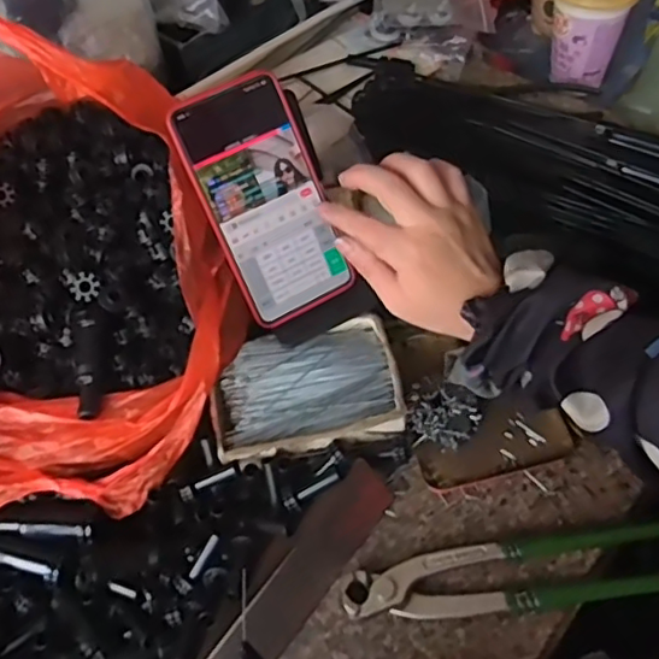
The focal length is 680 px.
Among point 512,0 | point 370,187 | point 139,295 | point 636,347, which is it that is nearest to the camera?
point 636,347

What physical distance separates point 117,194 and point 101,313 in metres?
0.09

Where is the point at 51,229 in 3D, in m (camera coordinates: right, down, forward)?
(-0.195, -0.073, 0.472)

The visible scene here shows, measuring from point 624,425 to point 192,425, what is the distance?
0.831ft

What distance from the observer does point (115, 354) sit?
1.479 ft

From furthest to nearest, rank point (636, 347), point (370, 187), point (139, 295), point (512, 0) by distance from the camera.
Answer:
point (512, 0) → point (139, 295) → point (370, 187) → point (636, 347)

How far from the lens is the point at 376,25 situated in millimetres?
689

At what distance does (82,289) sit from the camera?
0.45 meters

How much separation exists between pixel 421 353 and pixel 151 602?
24.0 centimetres

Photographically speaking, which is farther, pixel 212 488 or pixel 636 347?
pixel 212 488

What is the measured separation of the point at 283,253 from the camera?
18.26 inches

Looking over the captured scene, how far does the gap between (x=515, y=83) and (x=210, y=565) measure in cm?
52.4

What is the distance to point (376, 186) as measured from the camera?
407 millimetres

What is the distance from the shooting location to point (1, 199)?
47.5cm

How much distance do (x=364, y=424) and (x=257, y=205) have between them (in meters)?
0.16

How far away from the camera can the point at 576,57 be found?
67.0 cm

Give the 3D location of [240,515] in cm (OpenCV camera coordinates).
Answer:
(-5.7, 11.3, 46.2)

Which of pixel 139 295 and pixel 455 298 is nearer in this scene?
pixel 455 298

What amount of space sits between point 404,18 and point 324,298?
0.36 metres

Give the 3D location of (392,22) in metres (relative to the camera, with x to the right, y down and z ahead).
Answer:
(0.067, -0.329, 0.677)

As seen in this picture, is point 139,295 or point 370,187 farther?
point 139,295

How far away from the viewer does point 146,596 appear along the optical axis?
1.466 ft

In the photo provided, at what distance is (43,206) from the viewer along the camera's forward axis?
478 mm
